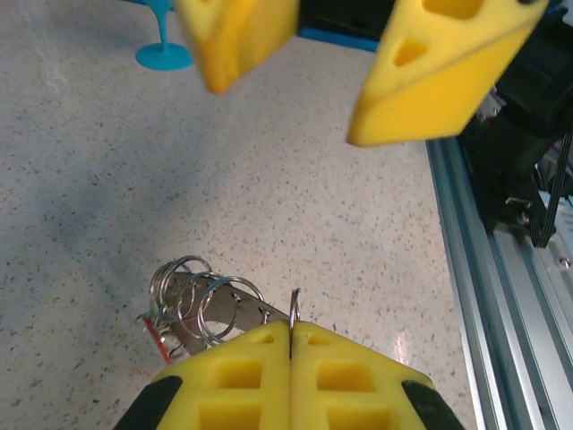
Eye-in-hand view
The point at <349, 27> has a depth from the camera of 13.2 cm.
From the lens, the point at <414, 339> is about 25.4 cm away.
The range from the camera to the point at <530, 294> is 29.6 cm.
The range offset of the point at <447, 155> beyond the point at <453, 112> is 33.8 cm.
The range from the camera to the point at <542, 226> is 33.2 cm.
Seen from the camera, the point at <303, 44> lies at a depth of 55.1 cm.
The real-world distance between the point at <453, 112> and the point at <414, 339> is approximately 21.9 cm.
